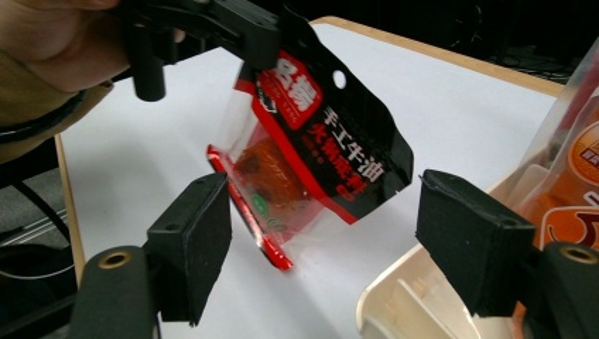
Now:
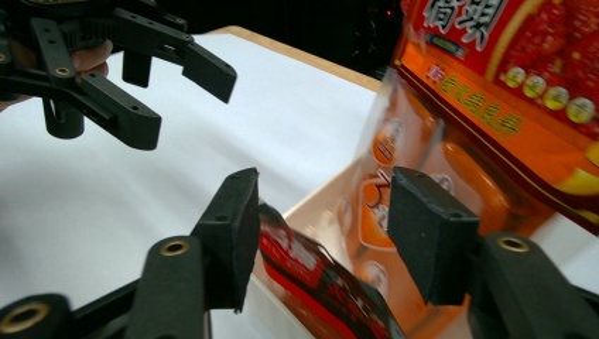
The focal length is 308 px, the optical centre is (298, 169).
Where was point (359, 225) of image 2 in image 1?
hidden
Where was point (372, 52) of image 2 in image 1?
[475, 42]
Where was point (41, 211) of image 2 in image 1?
[140, 206]
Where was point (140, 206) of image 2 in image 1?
[233, 210]
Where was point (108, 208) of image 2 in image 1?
hidden
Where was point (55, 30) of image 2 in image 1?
out of view
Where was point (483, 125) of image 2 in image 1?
out of view
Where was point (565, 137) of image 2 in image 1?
out of view
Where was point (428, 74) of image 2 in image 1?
out of view
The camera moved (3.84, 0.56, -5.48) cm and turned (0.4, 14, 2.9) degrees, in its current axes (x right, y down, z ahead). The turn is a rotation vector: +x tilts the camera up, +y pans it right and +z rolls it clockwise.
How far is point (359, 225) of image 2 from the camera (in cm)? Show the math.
Match in image 1: hidden, so can't triangulate
Depth ≈ 23.8 cm
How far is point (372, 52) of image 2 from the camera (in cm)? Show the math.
Match in image 1: (475, 42)
Lens distortion: small
Corrected for the turn = (475, 42) rotated by (-0.4, -14, -2.9) degrees = (380, 50)
Shift in x = 380 − 372 = 8 px, too small to triangulate
Depth ≈ 199.5 cm
